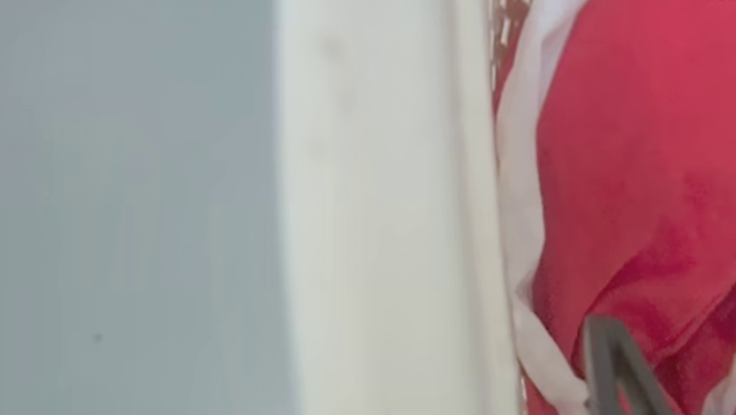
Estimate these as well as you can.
| which farther the spot at (187, 385) or the spot at (701, 312) | the spot at (187, 385) |
| which farther the spot at (194, 115) or the spot at (723, 162) | the spot at (194, 115) |
| sensor-to-spot at (721, 267) distance | 136 millimetres |
| distance camera to the spot at (717, 168) | 132 millimetres |
| the spot at (731, 402) camera depth | 135 millimetres |
| 3D distance between the spot at (721, 267) and the spot at (717, 168) | 23 millimetres |
